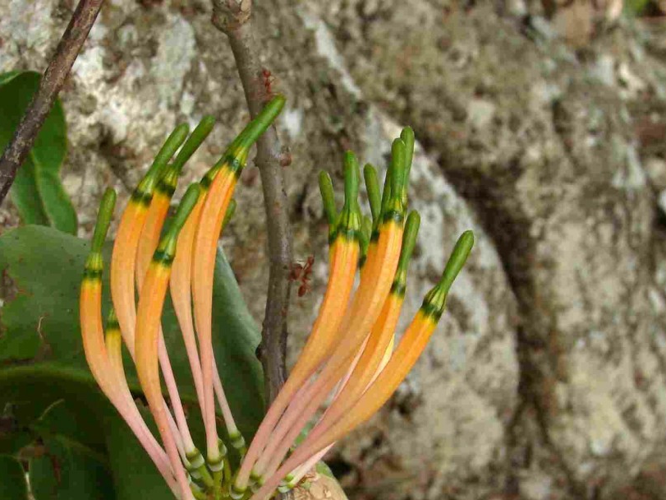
Input: Is the green leaf at (138, 488) nearer to the camera than the green flower bud tip at (447, 276), or the other way round?
Output: green flower bud tip
Input: How far is the young green leaf at (42, 154) from where the picture was taken (cm)? Digits only.
Output: 25.6
Input: What is the length of the green flower bud tip at (447, 276) at its widest or tallest, whichever is longer (cm)? Digits only.
Output: 1.2
